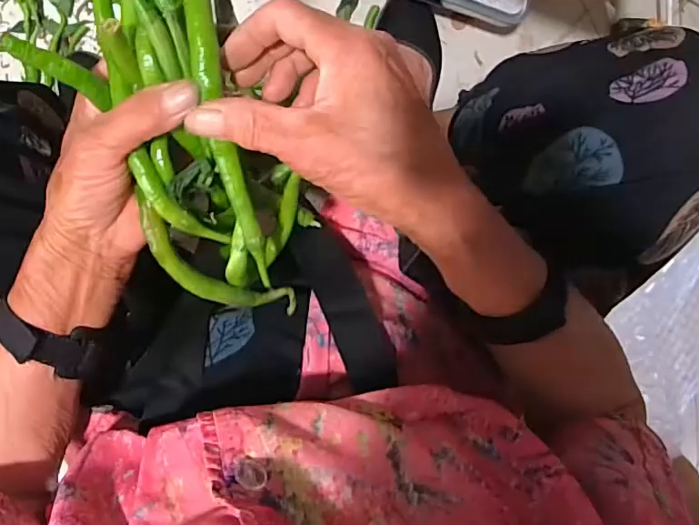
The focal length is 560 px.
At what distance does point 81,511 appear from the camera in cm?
22.8

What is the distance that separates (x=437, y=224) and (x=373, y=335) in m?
0.119

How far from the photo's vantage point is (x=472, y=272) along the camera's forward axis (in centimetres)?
25.7

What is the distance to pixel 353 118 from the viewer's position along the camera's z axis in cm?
23.1

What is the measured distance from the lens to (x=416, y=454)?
25.1cm

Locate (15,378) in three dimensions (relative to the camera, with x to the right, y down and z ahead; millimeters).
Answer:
(-188, 73, 278)

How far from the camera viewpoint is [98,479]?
0.855ft

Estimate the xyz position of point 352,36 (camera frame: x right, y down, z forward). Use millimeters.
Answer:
(5, -94, 226)

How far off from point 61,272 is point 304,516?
184 millimetres

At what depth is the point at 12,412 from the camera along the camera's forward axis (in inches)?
11.04

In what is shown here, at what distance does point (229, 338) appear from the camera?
1.141 feet

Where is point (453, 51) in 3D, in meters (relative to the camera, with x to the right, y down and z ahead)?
(0.140, -0.249, 0.654)

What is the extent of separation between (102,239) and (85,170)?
0.047m

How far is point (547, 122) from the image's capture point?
1.198 ft

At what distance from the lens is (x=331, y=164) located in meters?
0.229

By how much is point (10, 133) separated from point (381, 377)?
27.6 centimetres
